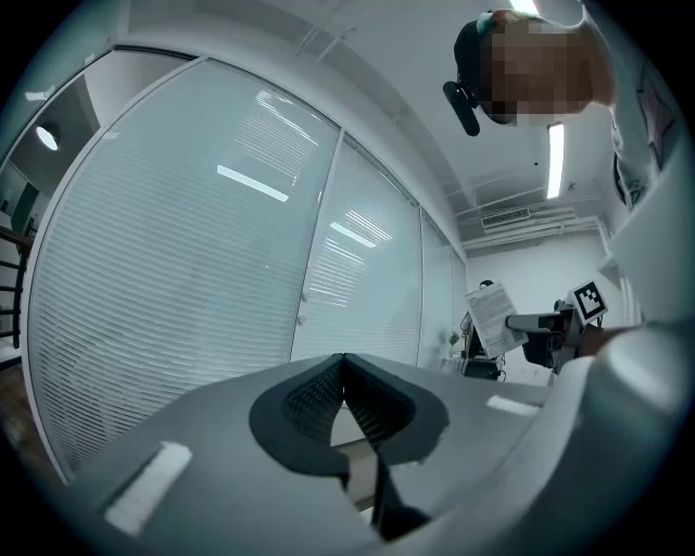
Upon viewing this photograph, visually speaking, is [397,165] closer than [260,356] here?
No

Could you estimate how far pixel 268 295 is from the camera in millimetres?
568

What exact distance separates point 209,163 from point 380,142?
59.25 inches

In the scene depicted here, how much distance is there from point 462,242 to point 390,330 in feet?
10.67

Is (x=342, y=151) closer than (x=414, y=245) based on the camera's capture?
Yes

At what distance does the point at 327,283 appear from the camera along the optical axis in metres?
0.74

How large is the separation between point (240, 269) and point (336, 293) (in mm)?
424

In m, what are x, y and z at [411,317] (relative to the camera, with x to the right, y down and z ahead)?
(0.509, 0.325, 1.188)

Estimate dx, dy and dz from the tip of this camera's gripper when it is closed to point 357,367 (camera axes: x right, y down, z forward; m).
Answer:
(-0.001, -0.001, -0.025)

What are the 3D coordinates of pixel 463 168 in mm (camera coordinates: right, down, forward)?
(1974, -1793, 2082)

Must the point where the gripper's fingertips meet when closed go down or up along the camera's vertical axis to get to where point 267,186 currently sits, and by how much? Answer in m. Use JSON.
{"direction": "up", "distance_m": 0.434}

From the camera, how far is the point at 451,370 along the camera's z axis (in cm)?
153.9

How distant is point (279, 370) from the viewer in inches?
3.00

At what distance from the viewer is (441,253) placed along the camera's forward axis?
6.283 ft

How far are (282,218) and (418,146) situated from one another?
2612mm

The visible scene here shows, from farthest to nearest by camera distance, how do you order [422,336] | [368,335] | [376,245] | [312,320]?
[422,336], [376,245], [368,335], [312,320]

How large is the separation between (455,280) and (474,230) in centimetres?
173.3

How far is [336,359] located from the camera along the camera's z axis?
0.09 m

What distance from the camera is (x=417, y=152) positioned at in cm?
206.3

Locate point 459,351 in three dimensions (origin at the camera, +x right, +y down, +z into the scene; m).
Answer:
(1.483, 0.980, 1.742)

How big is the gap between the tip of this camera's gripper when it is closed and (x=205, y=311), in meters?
0.55

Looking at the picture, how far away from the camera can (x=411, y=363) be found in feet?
3.73

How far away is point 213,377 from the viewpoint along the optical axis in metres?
0.39

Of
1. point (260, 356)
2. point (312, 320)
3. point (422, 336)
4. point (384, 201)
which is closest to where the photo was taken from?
point (260, 356)

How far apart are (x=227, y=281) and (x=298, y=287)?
26.6cm

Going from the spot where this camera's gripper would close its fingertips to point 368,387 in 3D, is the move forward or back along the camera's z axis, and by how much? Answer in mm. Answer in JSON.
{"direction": "back", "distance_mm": 35}

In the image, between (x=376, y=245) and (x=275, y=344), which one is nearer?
(x=275, y=344)
